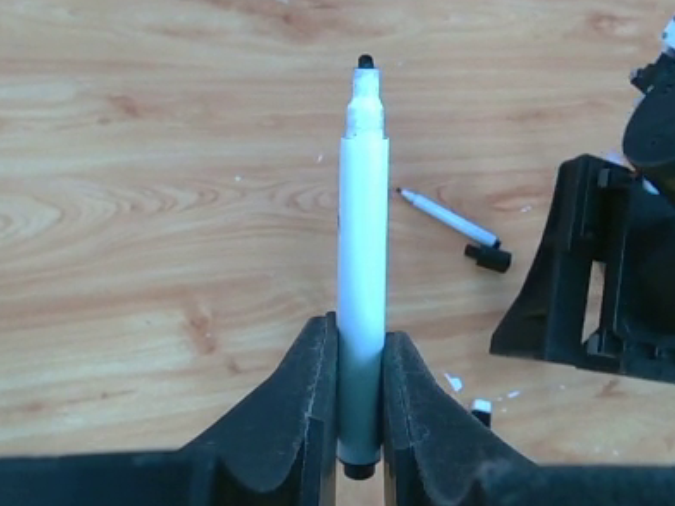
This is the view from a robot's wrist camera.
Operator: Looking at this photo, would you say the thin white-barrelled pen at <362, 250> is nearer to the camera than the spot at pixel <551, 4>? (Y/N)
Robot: Y
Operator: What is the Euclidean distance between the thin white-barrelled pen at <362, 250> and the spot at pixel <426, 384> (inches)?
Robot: 1.2 inches
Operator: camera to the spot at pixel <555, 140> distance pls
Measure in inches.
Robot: 22.1 inches
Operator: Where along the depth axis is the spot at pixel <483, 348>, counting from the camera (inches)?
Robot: 18.1 inches
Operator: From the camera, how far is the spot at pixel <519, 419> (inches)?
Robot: 17.3 inches
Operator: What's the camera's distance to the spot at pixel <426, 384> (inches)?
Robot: 4.1 inches
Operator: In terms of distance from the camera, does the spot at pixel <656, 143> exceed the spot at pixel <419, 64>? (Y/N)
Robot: N
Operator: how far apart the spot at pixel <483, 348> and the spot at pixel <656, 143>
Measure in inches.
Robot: 10.4 inches
